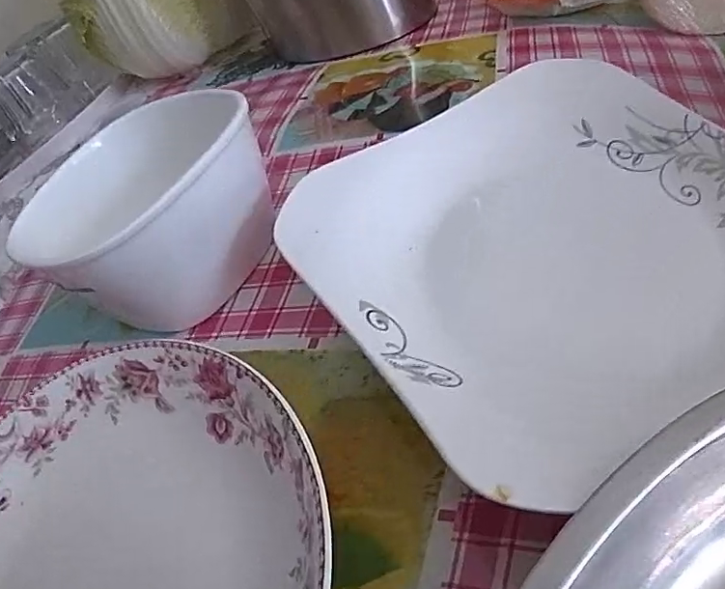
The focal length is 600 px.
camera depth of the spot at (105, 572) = 152 mm
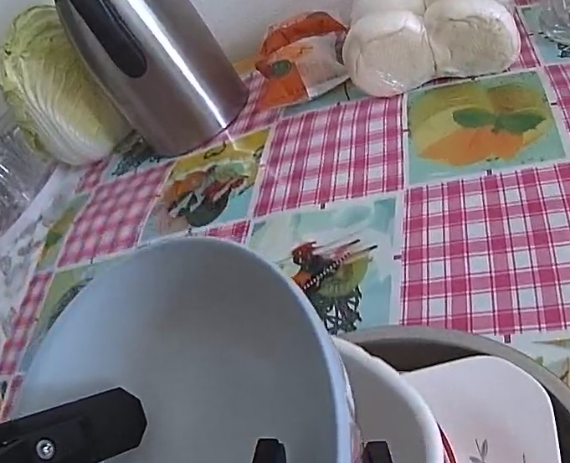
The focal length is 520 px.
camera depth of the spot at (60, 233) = 560 mm
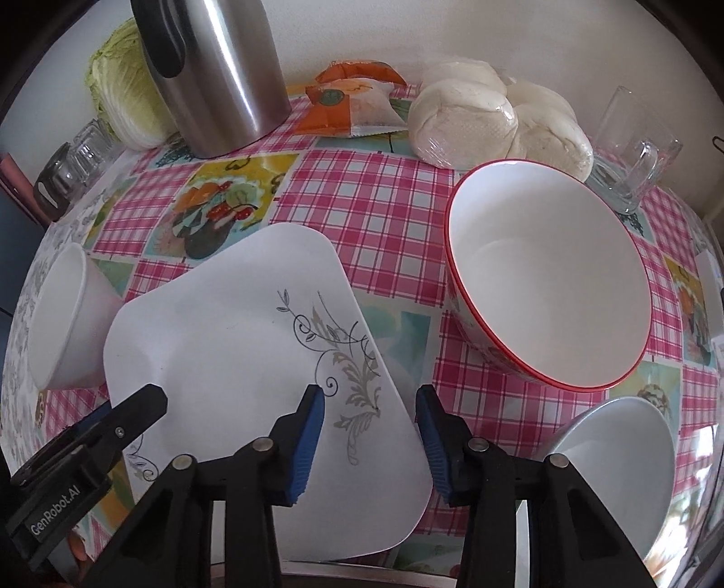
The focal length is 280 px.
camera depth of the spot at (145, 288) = 169 mm
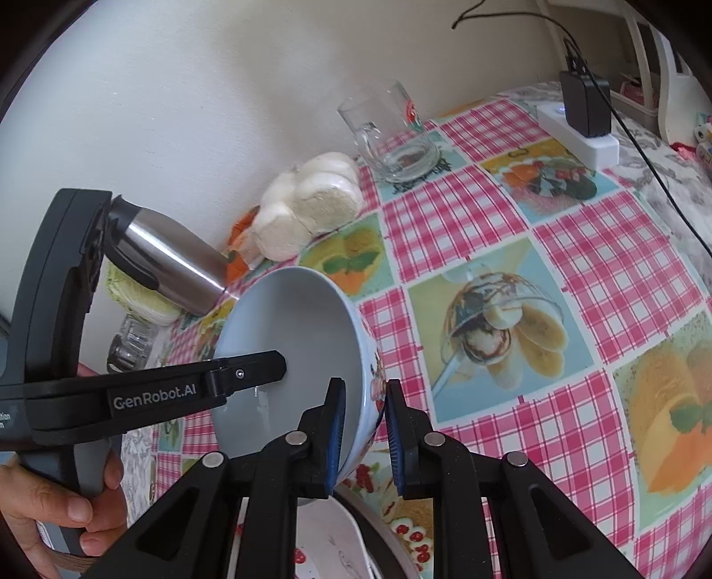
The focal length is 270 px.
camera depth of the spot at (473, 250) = 211 mm
